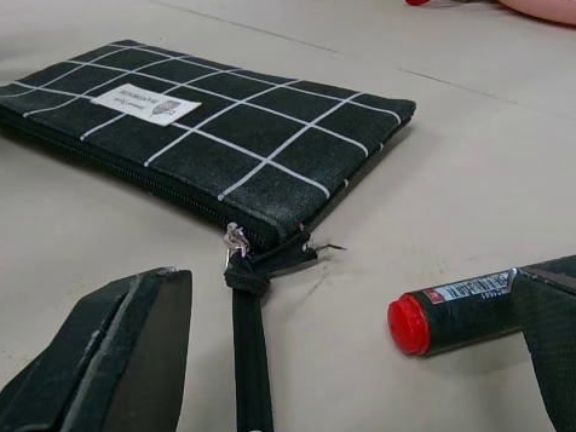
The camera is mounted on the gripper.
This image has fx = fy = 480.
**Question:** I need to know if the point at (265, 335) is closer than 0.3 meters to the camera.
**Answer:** yes

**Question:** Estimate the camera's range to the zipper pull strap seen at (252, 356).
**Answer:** 0.129 meters

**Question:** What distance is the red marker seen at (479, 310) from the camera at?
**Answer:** 0.135 meters

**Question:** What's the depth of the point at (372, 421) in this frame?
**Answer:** 0.122 meters

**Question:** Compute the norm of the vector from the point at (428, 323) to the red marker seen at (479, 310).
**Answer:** 0.017 meters

